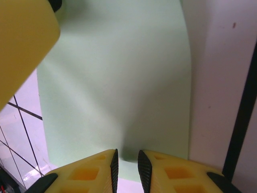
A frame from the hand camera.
To aim the arm at the paper at (116, 81), jog it 8 mm left and 44 mm up.
